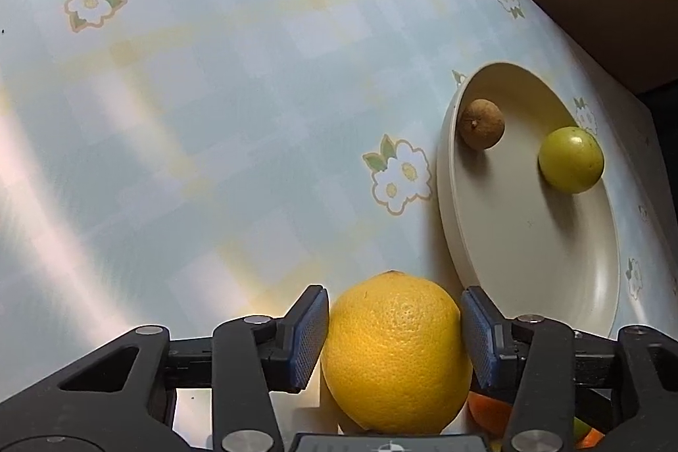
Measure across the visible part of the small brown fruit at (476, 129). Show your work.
Real span ≈ 2.7 cm
Endpoints: (464, 141), (498, 108)
Apparent span = √((498 - 464)² + (141 - 108)²) = 47 px
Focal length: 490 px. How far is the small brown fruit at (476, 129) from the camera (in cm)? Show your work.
Depth = focal length × real span / apparent span = 490 × 2.7 / 47 = 28.1 cm
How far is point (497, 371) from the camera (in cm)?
10.0
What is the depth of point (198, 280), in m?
0.158
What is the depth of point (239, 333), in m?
0.095
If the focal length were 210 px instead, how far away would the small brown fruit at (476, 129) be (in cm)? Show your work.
Depth = focal length × real span / apparent span = 210 × 2.7 / 47 = 12.1 cm
